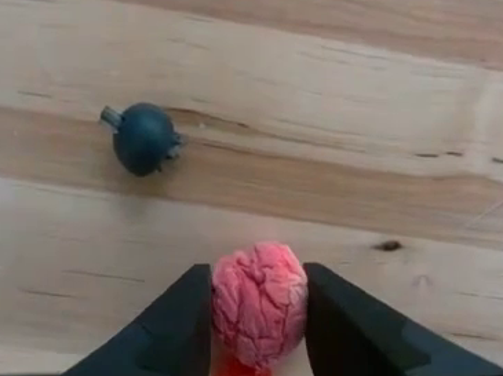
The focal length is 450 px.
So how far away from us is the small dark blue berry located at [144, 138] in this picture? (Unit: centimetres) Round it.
10 centimetres

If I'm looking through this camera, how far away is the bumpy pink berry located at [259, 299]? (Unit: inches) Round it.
4 inches

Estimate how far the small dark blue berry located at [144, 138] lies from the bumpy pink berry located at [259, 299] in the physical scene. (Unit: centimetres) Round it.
4 centimetres

